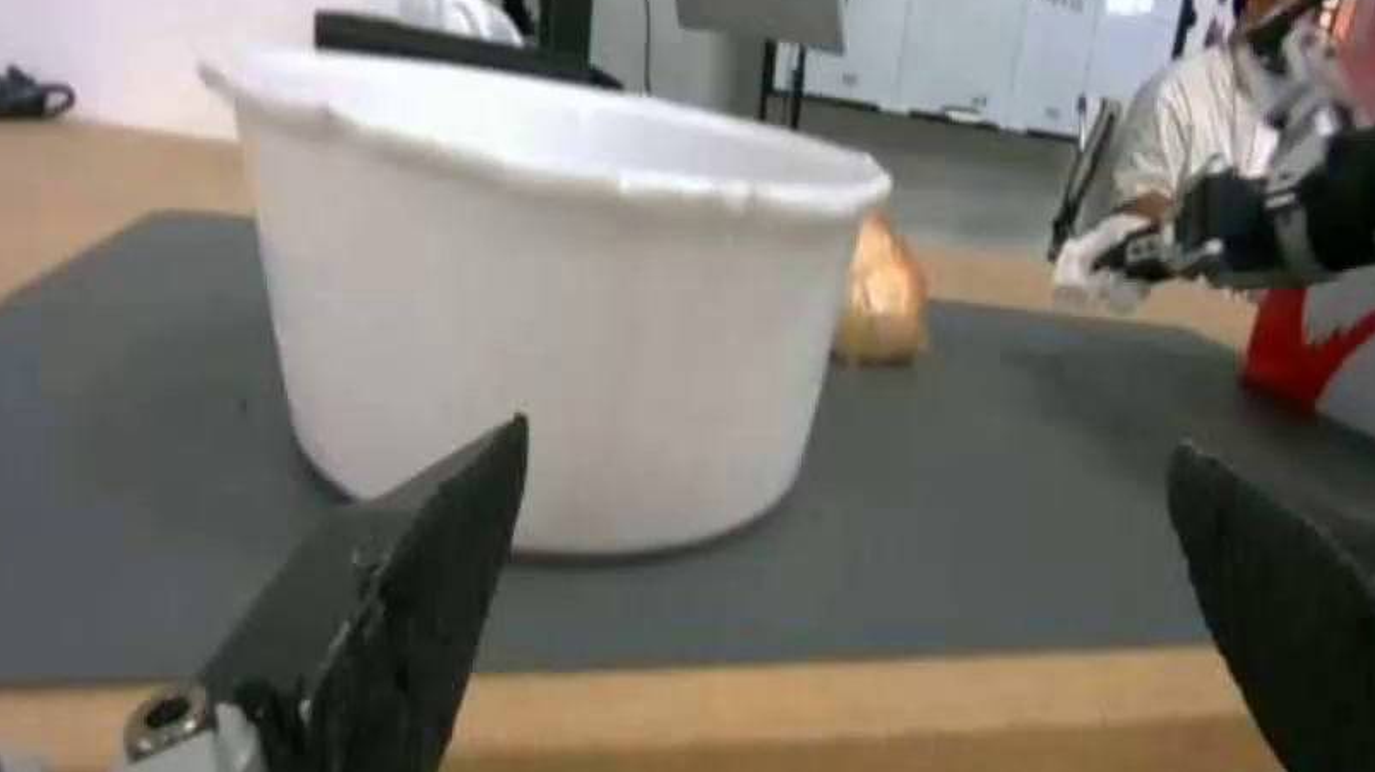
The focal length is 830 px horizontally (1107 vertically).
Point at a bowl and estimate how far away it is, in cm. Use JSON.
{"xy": [543, 298], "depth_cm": 22.9}
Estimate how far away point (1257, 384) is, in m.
0.601
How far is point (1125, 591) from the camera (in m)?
0.321
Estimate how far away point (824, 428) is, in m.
0.399
